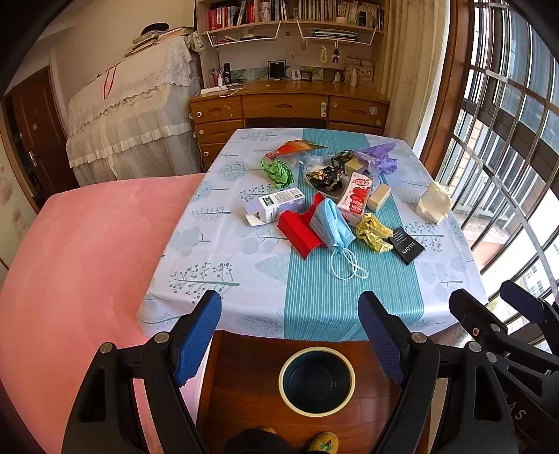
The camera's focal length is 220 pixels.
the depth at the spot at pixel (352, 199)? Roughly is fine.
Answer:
Approx. 40 cm.
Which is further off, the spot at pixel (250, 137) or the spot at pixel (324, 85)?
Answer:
The spot at pixel (324, 85).
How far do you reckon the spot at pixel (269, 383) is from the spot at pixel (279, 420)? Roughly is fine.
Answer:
Approx. 19 cm.
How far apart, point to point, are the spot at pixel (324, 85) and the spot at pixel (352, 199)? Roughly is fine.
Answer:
Approx. 121 cm.
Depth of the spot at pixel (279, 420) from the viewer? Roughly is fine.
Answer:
Approx. 66 cm.
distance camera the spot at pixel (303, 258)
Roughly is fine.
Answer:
Approx. 37 cm.
